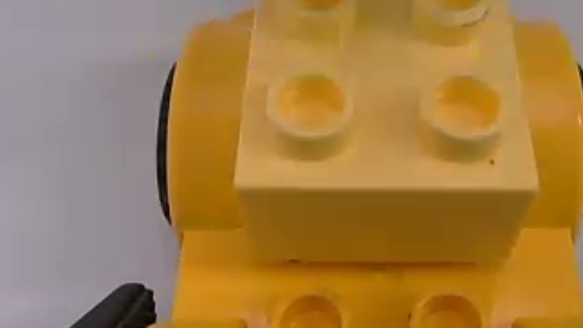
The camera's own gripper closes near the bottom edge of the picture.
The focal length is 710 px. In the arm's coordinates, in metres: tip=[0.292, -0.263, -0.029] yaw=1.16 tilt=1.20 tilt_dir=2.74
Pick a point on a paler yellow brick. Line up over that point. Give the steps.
Paler yellow brick: at (385, 217)
Going straight down, the gripper lands at: (376, 319)
Offset right in the picture ~ 0.001 m
Offset up in the picture ~ 0.002 m
Picture right, in the arm's axes = (cos(yaw), sin(yaw)) = (cos(1.16), sin(1.16)) = (0.399, 0.917)
Picture up, in the arm's axes = (-sin(yaw), cos(yaw)) = (-0.917, 0.399)
Move = offset right * picture right + offset up * picture up = 0.001 * (0.399, 0.917) + 0.002 * (-0.917, 0.399) = (-0.001, 0.002) m
Goal = tip + move = (0.292, -0.263) + (-0.001, 0.002) = (0.291, -0.261) m
Distance to move = sqrt((-0.001)**2 + 0.002**2) = 0.002 m
Already lined up (within 0.02 m)? 0.002 < 0.02, so yes
